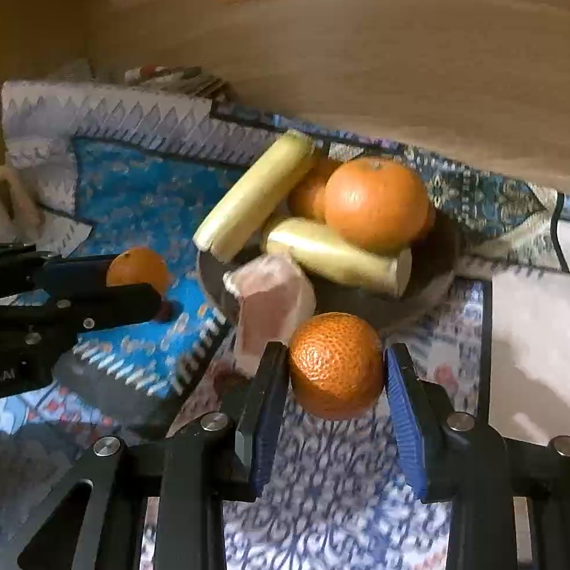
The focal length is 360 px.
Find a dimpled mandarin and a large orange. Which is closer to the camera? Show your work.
Dimpled mandarin: pixel (336, 365), depth ≈ 10.8 cm
Large orange: pixel (376, 205), depth ≈ 19.3 cm
Depths: 10.8 < 19.3
Answer: dimpled mandarin
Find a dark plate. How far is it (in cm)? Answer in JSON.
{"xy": [431, 278], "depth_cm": 23.9}
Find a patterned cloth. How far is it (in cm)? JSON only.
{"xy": [344, 534], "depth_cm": 13.2}
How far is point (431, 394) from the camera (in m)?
0.09
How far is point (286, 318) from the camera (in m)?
0.19
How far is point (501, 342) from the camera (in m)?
0.21
